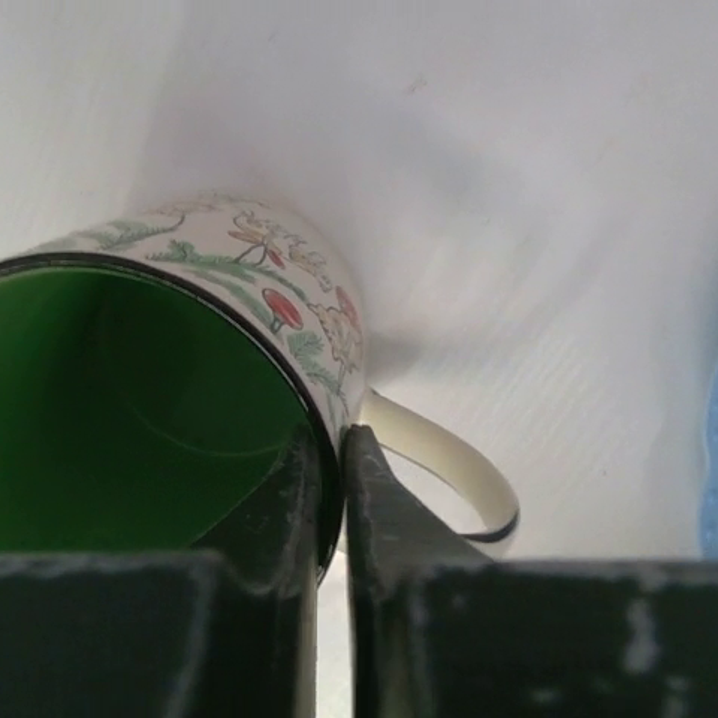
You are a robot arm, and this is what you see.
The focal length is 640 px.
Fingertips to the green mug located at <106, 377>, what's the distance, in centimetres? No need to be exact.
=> About 12 centimetres
